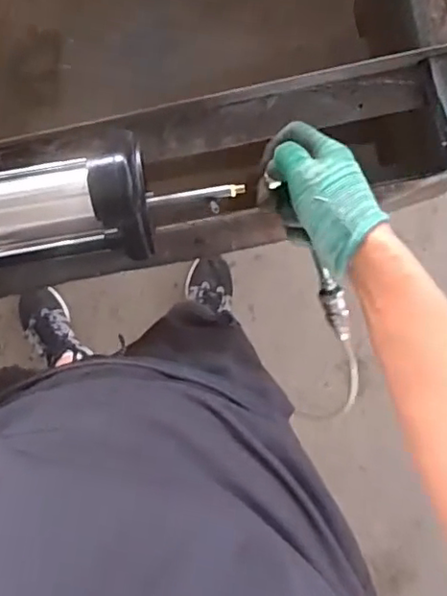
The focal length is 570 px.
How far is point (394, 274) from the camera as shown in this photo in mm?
452

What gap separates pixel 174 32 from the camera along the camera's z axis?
76.8 cm

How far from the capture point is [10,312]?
1406 millimetres

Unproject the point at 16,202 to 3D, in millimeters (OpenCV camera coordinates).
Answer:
(-196, -91, 511)

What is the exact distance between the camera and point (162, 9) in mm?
749

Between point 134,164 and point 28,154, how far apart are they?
16.6 cm

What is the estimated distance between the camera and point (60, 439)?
0.376 m

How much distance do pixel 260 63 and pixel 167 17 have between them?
153 millimetres

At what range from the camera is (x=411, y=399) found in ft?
1.467

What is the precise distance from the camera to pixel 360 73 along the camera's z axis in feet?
1.925

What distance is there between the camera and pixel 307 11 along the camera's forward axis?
30.73 inches

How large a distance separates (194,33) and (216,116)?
0.920ft

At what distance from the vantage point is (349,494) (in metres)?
1.511

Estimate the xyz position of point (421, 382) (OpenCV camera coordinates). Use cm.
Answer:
(13.3, 5.2, 44.2)

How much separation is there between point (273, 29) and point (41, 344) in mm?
921

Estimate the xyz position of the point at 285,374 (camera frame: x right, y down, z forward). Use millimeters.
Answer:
(133, 164, 1458)
